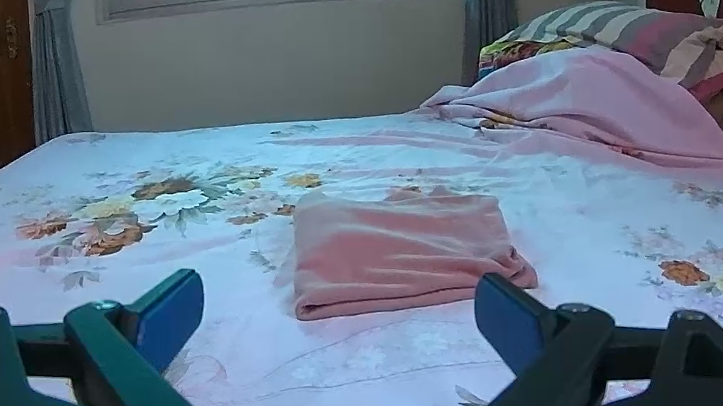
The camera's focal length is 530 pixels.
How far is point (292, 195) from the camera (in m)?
0.860
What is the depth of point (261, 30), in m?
2.113
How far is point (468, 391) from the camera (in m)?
0.376
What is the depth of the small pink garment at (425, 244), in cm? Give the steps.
Physical span: about 25.1 cm
Edge pixels: (293, 260), (509, 235)
Span in pixels = sqrt((509 - 293)^2 + (260 - 235)^2) = 217 px
Depth = focal length * physical span / span in pixels = 530 * 25.1 / 217 = 61.3 cm
